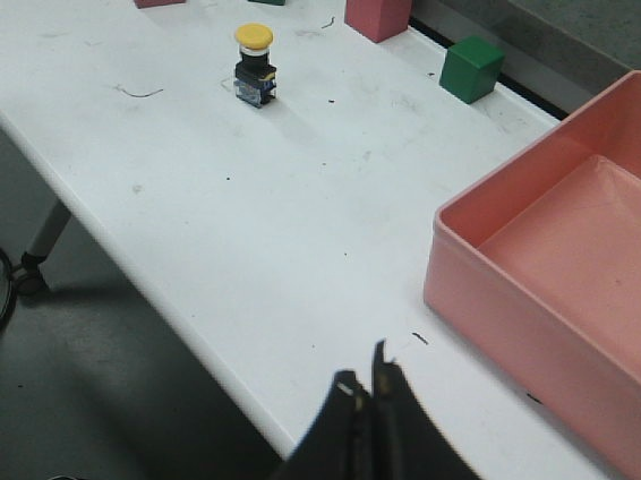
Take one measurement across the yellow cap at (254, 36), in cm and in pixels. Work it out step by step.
Real span: about 3.6 cm
Opposite edges: (234, 36), (272, 36)
Span in pixels = 272 - 234 = 38 px
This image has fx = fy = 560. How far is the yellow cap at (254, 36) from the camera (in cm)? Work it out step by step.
Distance from the camera = focal length * real span / span in pixels = 560 * 3.6 / 38 = 53.1 cm
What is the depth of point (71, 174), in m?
0.509
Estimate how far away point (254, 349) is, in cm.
42.5
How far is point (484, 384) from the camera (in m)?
0.429
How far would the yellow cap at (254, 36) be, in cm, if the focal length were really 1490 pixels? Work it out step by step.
Distance from the camera = focal length * real span / span in pixels = 1490 * 3.6 / 38 = 141.2 cm
